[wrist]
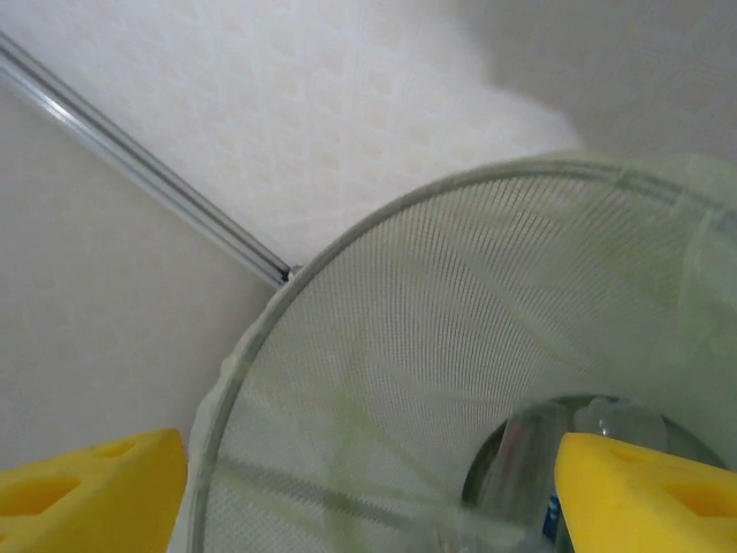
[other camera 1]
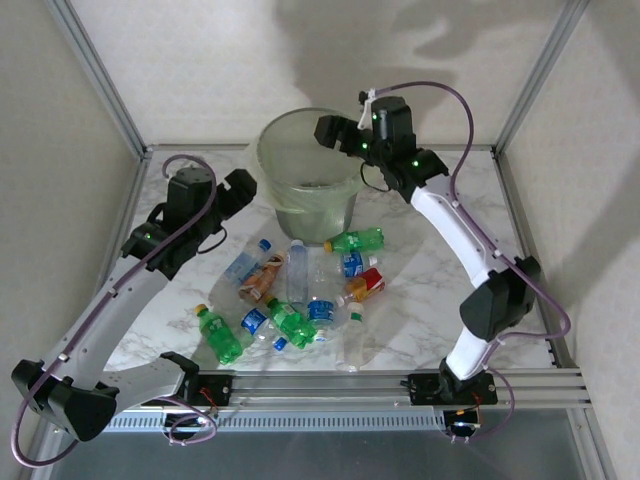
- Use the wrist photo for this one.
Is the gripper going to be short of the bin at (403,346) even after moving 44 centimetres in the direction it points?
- nope
